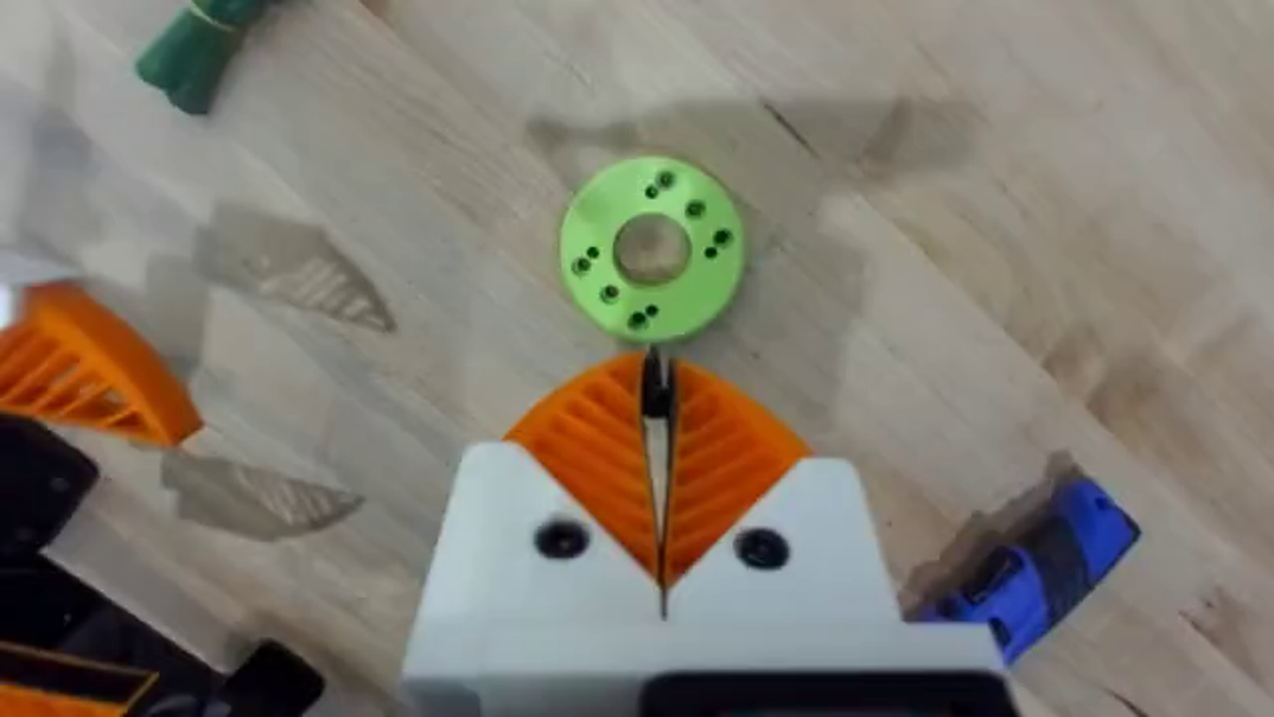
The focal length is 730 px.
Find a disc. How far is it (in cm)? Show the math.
Location: (651, 251)
Endpoints: (611, 167), (693, 331)
Size in pixels = sqrt((693 - 611)^2 + (331 - 167)^2) = 183 px
True size: about 8.7 cm
Depth = focal length * true size / size in pixels = 730 * 8.7 / 183 = 34.7 cm
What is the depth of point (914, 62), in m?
0.342
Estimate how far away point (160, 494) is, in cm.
40.8
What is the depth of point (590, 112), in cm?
34.8
